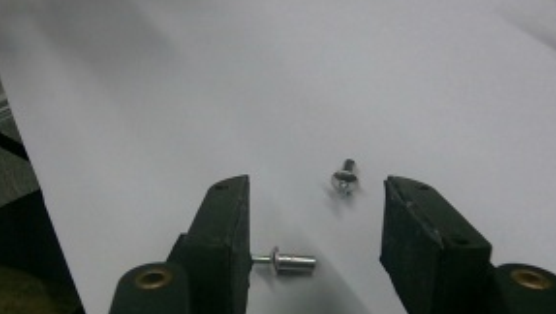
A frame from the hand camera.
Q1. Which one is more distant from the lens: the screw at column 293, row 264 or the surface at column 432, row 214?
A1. The screw at column 293, row 264

